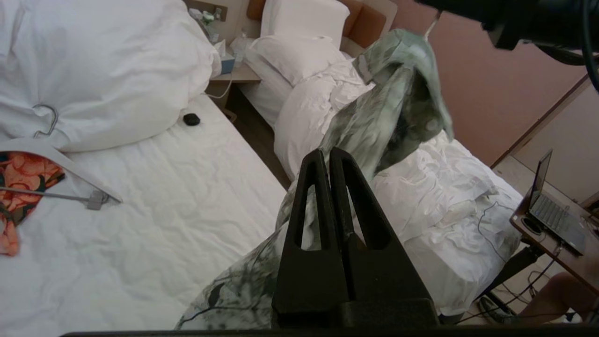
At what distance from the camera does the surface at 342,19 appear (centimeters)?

Approximately 230.1 centimeters.

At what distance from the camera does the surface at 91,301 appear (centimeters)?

Approximately 62.0 centimeters.

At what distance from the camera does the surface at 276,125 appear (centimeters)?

Approximately 162.0 centimeters.

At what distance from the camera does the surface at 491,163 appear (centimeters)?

Approximately 272.1 centimeters.

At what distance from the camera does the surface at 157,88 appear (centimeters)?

Approximately 95.1 centimeters.

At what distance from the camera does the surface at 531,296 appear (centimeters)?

Approximately 198.7 centimeters.

